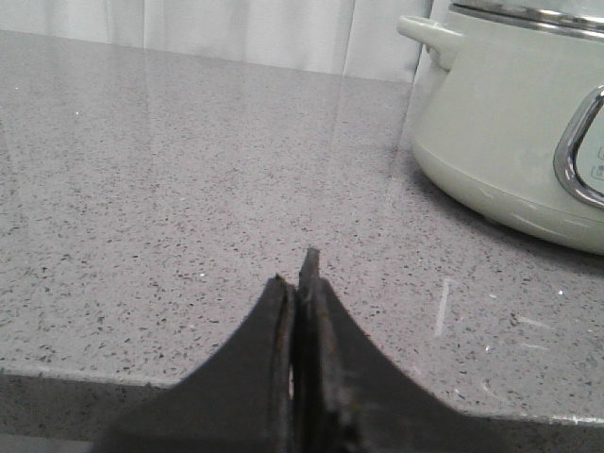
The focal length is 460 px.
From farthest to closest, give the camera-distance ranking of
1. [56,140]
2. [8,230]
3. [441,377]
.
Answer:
1. [56,140]
2. [8,230]
3. [441,377]

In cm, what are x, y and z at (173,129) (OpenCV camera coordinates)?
(-12.0, -7.0, 43.0)

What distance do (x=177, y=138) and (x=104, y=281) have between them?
0.208 m

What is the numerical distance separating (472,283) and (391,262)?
1.83 inches

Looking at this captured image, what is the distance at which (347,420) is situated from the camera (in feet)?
0.197

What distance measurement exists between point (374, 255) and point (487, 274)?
6.7cm

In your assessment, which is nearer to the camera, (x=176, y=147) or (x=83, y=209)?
(x=83, y=209)

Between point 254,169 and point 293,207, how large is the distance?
66 millimetres

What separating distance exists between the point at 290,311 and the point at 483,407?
0.123 metres

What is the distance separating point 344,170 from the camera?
1.298ft

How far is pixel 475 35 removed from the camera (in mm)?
300

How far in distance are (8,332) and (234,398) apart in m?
0.173

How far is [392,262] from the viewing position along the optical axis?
10.82 inches

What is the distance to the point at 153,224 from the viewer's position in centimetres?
28.1

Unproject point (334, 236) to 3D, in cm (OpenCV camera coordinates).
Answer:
(2.0, 2.0, 29.5)

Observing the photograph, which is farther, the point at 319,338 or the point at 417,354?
the point at 417,354

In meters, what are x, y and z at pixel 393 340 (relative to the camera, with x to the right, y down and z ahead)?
(0.042, 0.063, 0.216)

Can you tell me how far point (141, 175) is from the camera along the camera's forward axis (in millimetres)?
339

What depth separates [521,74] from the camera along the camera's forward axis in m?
0.276

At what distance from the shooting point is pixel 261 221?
30.0 cm

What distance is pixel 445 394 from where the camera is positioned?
0.191m

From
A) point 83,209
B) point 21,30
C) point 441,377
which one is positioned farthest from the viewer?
point 21,30

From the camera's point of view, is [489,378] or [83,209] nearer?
[489,378]
